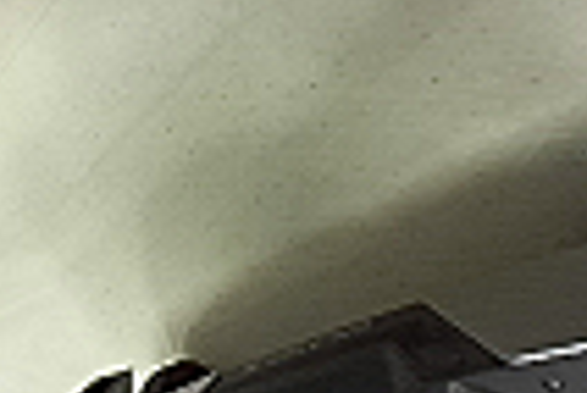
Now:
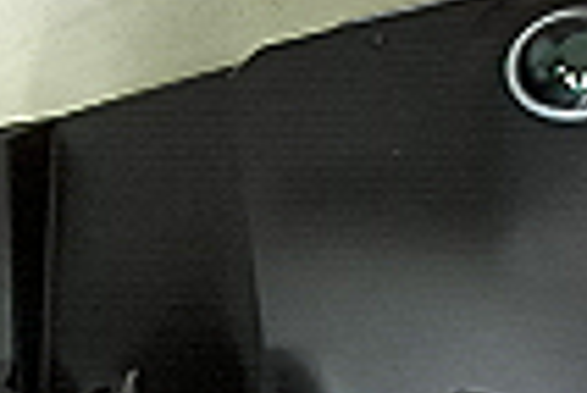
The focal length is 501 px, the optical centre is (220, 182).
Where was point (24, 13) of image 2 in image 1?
[120, 227]
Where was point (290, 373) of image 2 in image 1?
out of view
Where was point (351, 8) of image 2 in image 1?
[434, 158]
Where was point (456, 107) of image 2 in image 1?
out of view
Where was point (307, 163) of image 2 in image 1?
out of view
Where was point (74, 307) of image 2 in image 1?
out of view
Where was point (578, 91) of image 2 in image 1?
out of view
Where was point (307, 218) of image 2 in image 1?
out of view
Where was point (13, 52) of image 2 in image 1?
[123, 263]
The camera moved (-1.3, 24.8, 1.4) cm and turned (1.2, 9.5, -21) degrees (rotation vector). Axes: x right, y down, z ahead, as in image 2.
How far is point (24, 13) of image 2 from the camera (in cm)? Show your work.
Match in image 1: (120, 227)
Lens distortion: small
Without the rotation = (120, 227) rotated by (-1.2, -9.5, 21) degrees = (19, 183)
Parallax in y = 183 − 13 = 170 px
Pixels from centre = 183 − 182 = 1 px
Depth = (focal length × move down − pixels from centre × move ahead) / parallax = (501 × 24.8 − 1 × 1.4) / 170 = (12424.8 − 1.4) / 170 = 12423.4 / 170 = 73.1 cm
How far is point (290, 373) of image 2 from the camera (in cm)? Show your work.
Match in image 1: out of view, so can't triangulate
Estimated depth ≈ 27.6 cm
